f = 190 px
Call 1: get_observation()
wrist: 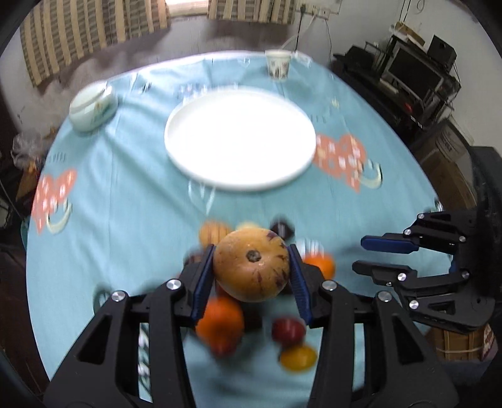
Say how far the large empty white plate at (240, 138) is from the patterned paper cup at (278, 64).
278 millimeters
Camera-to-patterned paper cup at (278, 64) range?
412 millimeters
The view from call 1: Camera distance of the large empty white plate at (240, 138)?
321 millimeters
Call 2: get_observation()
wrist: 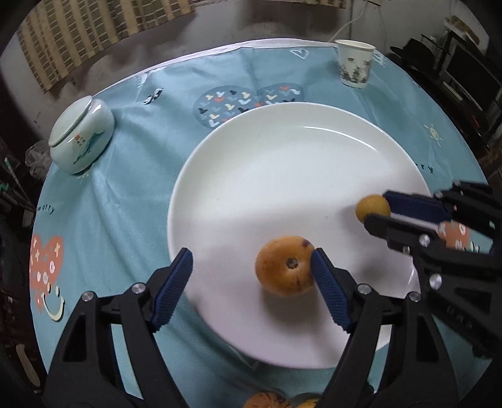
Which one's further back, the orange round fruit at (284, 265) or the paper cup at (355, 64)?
The paper cup
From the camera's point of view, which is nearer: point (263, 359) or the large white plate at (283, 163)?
Point (263, 359)
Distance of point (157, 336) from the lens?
128 millimeters
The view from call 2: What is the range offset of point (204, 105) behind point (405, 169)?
97 millimeters
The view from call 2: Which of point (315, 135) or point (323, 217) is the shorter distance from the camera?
Point (323, 217)
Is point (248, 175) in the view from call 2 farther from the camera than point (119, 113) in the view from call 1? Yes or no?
No
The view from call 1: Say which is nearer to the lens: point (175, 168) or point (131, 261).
Point (131, 261)
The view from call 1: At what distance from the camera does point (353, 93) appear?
458 millimeters
